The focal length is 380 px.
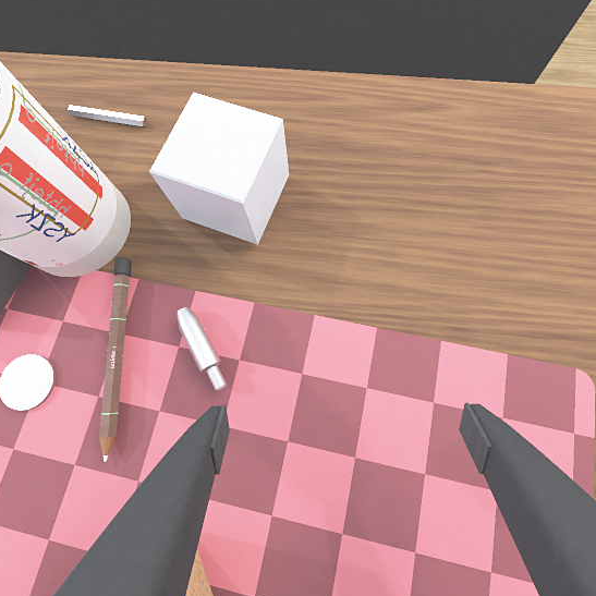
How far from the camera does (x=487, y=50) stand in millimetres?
551

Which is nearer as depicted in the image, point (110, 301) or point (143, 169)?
point (110, 301)

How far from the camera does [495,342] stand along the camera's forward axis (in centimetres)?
17.5

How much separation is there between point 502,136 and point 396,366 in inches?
5.47

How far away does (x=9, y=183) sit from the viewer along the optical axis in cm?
12.8

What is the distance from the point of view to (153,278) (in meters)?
0.191

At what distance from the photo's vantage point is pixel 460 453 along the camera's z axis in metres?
0.163

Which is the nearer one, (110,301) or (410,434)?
(410,434)

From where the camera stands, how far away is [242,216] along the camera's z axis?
6.50 inches

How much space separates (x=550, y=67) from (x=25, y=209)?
1391mm

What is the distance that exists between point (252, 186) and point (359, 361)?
0.297ft

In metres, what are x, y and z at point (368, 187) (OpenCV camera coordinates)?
(0.037, -0.058, 0.199)

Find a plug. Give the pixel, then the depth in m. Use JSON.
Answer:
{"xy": [201, 347], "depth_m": 0.170}

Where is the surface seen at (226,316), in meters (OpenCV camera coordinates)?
(-0.035, 0.009, 0.183)

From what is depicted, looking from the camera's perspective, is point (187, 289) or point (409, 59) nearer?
point (187, 289)

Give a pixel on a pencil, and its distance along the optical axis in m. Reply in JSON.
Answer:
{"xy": [114, 355], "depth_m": 0.173}

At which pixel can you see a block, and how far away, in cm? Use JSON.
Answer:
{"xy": [223, 167], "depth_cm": 15.6}

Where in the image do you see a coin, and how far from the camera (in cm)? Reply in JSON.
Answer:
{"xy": [26, 382], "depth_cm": 17.7}

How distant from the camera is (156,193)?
0.204 metres

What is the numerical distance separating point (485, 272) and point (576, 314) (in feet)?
0.147

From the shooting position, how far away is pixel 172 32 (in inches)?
22.96
